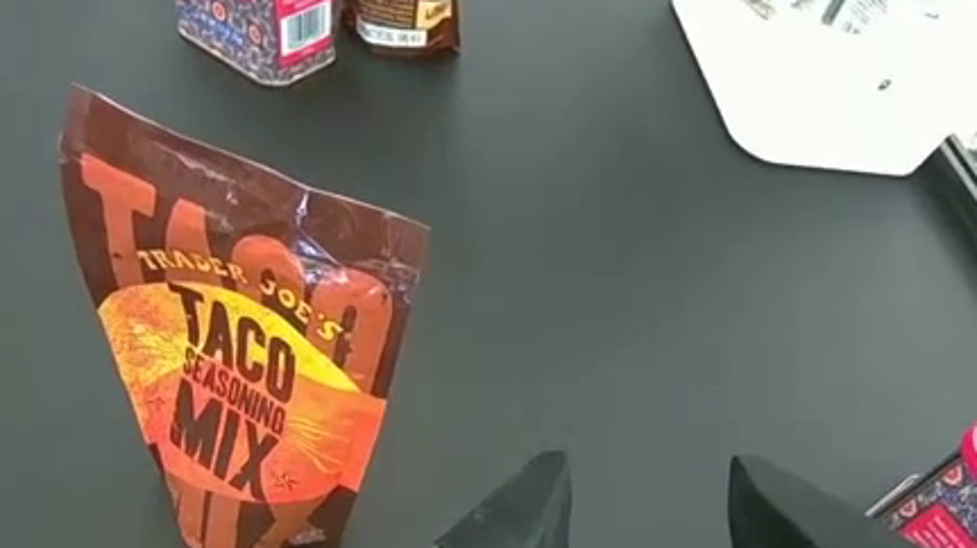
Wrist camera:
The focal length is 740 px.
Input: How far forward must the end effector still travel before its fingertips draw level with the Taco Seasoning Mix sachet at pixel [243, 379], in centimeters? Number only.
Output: 6.5
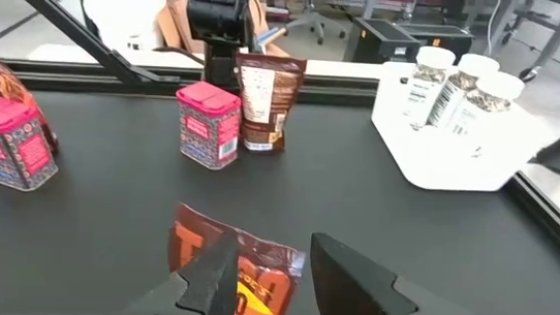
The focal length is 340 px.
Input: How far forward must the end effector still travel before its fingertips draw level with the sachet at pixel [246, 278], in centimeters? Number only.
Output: 5.8
